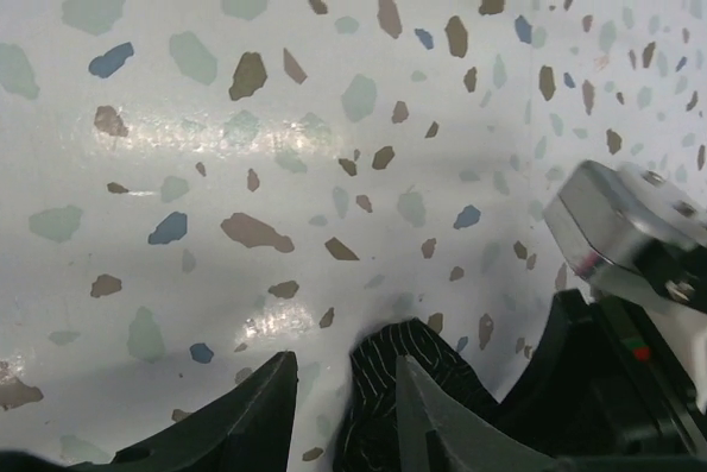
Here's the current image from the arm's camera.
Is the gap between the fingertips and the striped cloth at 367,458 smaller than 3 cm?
nope
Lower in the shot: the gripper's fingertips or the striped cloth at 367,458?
the striped cloth at 367,458
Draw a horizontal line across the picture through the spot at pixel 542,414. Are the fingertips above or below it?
above
